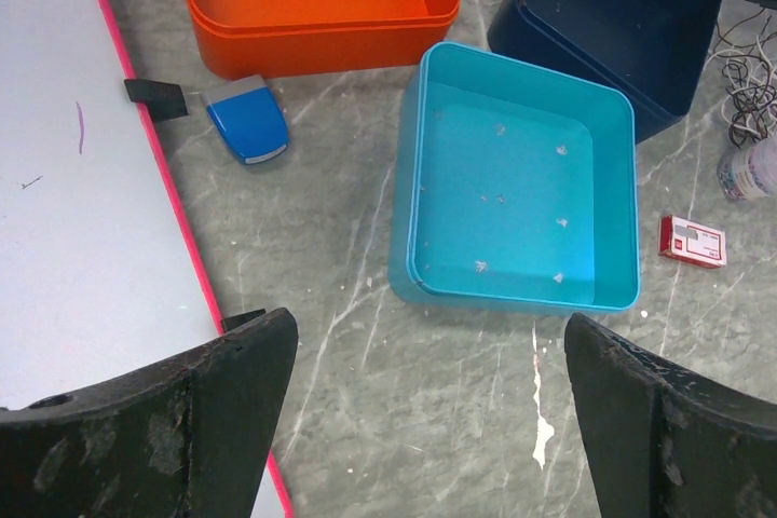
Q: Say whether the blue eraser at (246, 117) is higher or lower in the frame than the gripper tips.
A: The blue eraser at (246, 117) is higher in the frame.
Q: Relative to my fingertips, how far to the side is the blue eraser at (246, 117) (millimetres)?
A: 130 mm left to line up with the blue eraser at (246, 117).
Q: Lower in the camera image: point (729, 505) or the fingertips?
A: In the camera image, point (729, 505) appears lower than the fingertips.
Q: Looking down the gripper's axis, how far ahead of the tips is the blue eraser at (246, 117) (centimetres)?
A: It's 18.8 cm.
